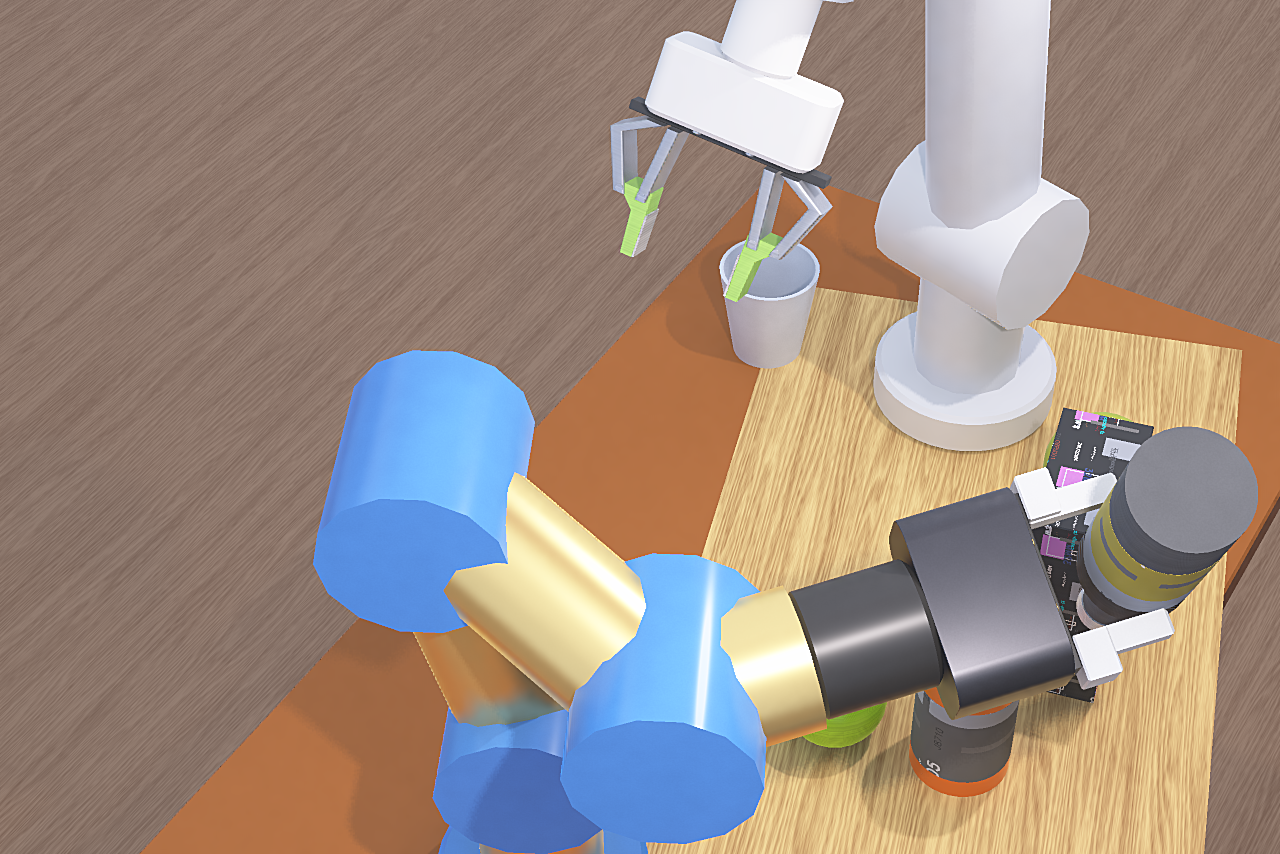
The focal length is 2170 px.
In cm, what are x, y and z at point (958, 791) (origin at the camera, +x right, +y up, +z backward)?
(20.3, -23.2, -138.1)

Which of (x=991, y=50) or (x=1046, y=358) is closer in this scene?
(x=991, y=50)

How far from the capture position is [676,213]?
10.850 ft

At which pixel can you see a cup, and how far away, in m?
[772,320], 1.635 m

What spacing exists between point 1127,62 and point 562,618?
2.753 metres

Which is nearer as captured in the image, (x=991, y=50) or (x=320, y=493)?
(x=991, y=50)

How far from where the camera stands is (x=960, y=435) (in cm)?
159.5

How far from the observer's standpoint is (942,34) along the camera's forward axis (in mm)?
1388

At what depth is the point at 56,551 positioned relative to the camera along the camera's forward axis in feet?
9.245

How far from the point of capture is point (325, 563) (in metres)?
1.064

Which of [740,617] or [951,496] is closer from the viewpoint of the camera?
[740,617]

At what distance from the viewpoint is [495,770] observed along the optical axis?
117.0 centimetres

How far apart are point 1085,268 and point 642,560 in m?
2.234

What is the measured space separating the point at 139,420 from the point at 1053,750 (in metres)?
1.865

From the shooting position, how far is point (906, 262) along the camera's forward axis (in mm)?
1550

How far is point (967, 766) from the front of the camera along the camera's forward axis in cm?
136.2

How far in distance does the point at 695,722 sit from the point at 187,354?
220.1 cm

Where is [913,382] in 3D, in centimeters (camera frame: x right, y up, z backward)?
(20.3, 3.3, -161.4)
